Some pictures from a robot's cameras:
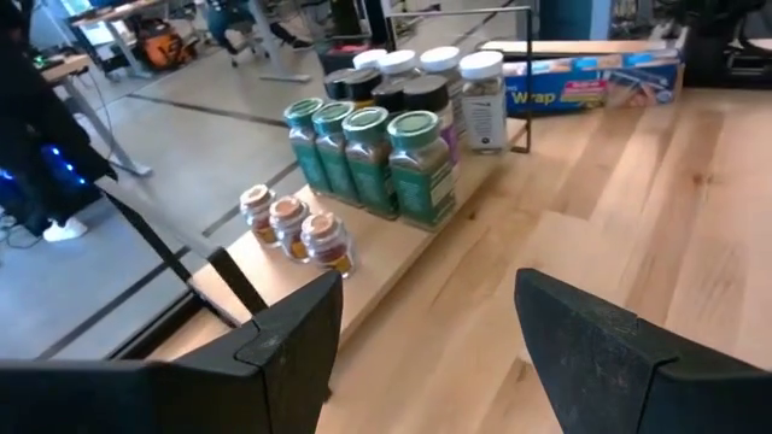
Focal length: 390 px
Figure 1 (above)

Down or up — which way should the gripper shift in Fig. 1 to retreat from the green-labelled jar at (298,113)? Down
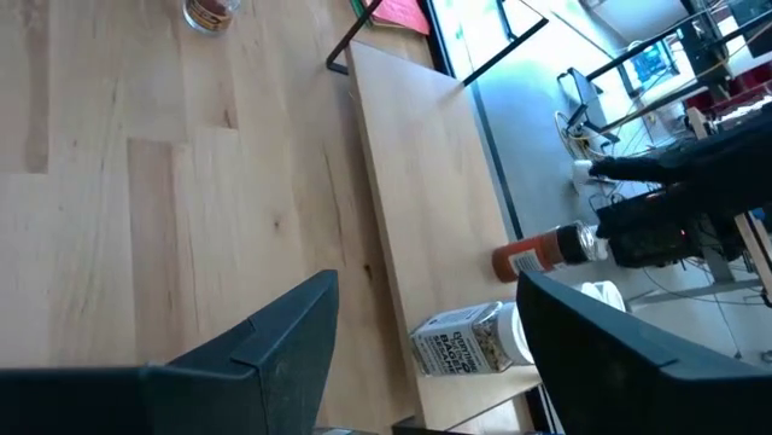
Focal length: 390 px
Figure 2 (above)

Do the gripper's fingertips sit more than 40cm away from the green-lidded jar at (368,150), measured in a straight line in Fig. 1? No
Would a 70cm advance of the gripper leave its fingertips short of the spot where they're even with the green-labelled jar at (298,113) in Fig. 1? No
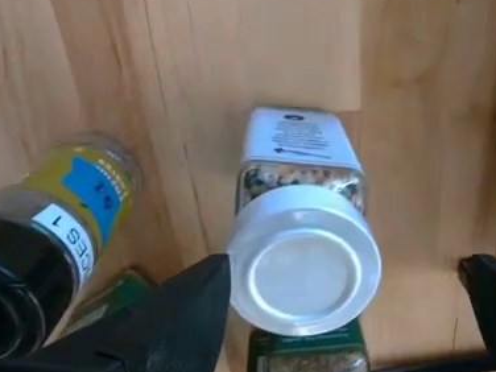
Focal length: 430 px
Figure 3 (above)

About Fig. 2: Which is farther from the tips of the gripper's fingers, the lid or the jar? The jar
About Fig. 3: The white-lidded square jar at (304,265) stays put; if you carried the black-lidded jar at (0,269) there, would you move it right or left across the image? Right
